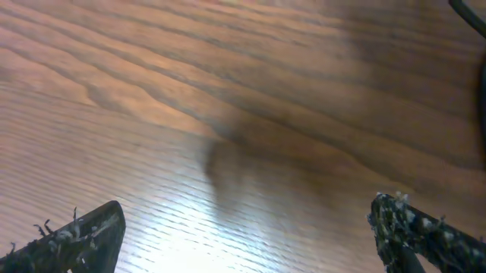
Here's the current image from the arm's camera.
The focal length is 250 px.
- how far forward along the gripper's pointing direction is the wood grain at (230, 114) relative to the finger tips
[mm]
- 71 millimeters.
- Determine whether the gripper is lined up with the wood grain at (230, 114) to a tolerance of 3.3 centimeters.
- Yes.
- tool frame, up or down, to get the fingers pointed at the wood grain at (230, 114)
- Up.
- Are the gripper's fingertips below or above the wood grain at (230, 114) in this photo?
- Below.
